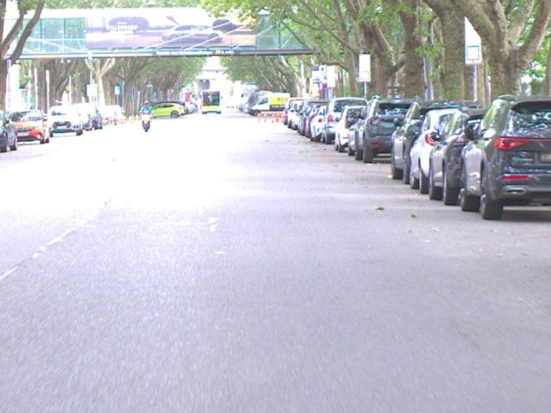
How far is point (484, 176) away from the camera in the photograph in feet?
112

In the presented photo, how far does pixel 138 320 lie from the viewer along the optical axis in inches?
662

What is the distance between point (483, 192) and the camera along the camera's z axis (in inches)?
1362

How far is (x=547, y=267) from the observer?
22340 millimetres

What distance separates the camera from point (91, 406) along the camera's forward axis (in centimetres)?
1229
